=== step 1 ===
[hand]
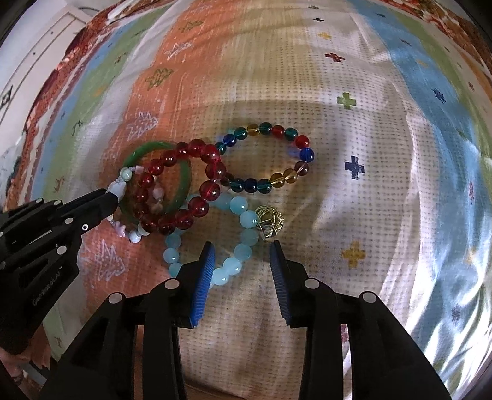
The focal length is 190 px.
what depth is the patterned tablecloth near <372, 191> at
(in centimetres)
10.7 centimetres
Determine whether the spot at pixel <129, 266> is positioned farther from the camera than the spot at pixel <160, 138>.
no
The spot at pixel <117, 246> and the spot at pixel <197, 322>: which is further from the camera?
the spot at pixel <117, 246>
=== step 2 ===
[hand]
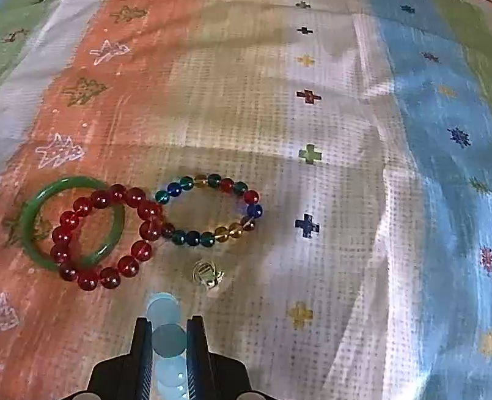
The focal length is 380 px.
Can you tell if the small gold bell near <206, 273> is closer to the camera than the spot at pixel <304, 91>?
yes
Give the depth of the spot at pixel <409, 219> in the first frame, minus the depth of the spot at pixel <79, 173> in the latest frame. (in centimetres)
-15.8 centimetres
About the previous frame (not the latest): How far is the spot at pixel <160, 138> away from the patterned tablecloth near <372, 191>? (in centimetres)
17.1 centimetres
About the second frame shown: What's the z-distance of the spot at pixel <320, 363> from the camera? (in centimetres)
18.8 centimetres
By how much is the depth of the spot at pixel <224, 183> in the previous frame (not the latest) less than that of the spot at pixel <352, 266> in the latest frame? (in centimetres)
8.9 centimetres
